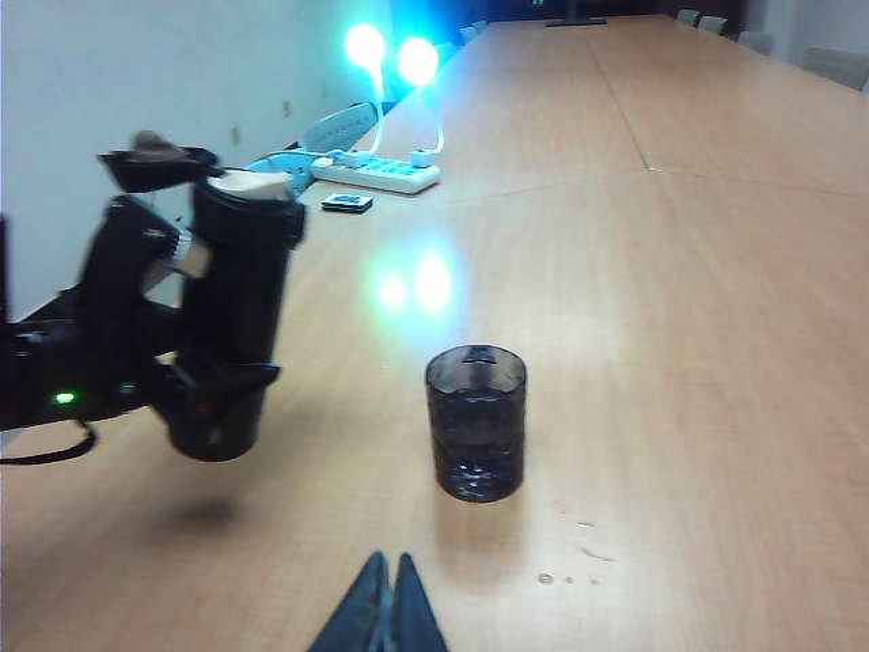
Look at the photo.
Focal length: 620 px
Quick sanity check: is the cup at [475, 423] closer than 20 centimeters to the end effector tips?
nope
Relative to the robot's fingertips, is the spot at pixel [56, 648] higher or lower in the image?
lower
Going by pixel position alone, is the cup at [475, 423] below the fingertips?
nope
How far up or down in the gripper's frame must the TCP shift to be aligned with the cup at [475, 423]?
down by 20.9 centimeters
